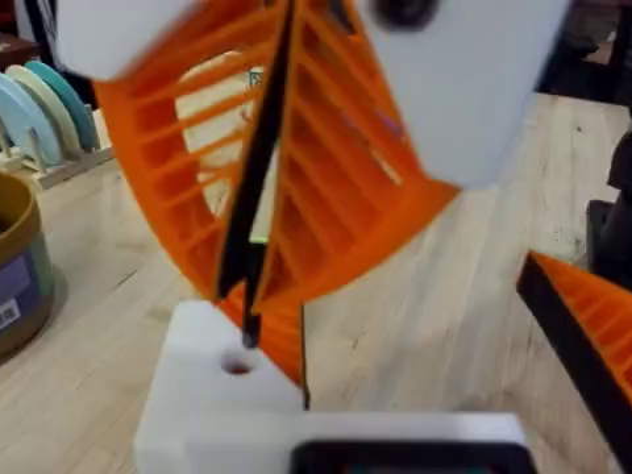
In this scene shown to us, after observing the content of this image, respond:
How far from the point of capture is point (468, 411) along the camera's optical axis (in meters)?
0.330

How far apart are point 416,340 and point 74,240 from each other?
0.341m

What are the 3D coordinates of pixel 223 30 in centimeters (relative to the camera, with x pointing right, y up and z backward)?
(-2.1, 4.7, -11.0)

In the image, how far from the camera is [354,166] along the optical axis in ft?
0.371

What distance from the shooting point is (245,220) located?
0.430 feet

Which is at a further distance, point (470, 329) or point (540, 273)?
point (470, 329)

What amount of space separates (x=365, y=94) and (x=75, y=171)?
0.557m

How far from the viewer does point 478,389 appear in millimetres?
345

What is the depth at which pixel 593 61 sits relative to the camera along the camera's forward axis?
1642mm

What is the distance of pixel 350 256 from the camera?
12.0cm

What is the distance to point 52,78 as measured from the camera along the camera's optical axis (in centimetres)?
53.9

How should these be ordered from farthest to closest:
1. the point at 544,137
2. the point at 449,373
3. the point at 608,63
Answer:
the point at 608,63 → the point at 544,137 → the point at 449,373

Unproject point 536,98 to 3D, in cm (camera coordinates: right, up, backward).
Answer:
(38.2, 24.1, -84.7)

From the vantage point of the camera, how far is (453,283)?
437 millimetres

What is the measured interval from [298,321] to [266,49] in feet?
0.280

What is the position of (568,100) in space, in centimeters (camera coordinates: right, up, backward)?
(43.6, 23.6, -84.6)

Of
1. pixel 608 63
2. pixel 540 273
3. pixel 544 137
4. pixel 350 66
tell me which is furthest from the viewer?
pixel 608 63

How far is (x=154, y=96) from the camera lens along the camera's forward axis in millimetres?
118

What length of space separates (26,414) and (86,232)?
0.212m

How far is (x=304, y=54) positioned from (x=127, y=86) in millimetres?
44

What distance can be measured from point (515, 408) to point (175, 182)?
301 mm

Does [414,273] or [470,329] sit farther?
[414,273]

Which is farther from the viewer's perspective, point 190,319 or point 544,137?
point 544,137
